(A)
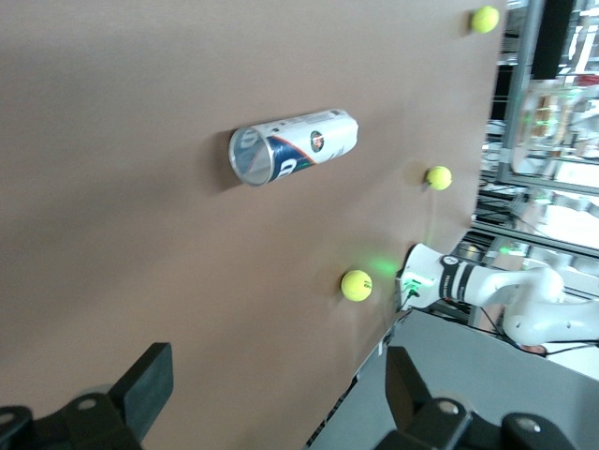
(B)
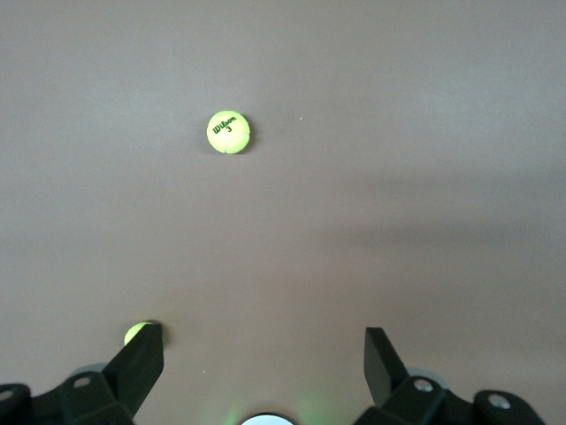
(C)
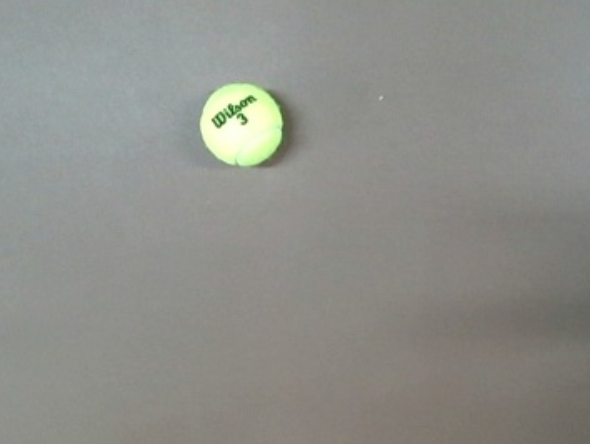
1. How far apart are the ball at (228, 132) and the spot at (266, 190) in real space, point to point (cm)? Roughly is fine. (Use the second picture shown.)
Around 13 centimetres
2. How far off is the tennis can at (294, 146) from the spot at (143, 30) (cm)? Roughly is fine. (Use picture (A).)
Around 21 centimetres
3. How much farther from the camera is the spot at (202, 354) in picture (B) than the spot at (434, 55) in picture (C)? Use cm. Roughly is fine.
10 centimetres
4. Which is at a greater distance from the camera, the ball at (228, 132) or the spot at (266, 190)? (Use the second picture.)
The spot at (266, 190)
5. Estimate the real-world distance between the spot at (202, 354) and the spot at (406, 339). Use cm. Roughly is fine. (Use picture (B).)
Around 40 centimetres
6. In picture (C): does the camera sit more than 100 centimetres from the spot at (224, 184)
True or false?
False
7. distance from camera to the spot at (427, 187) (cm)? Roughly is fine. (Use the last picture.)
Around 59 centimetres
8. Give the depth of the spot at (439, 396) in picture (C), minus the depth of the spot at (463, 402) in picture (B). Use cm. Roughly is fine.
51 centimetres
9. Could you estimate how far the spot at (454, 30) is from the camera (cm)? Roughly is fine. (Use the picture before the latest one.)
Around 55 centimetres
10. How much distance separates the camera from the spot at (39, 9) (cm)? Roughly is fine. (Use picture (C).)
Around 61 centimetres
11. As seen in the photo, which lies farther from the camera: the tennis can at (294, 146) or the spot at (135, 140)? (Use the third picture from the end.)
The tennis can at (294, 146)
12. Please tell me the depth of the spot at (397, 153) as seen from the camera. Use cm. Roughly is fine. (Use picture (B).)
Around 60 centimetres
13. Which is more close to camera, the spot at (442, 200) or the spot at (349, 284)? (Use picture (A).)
The spot at (349, 284)
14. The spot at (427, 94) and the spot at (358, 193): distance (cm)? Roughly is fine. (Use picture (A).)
Around 36 centimetres
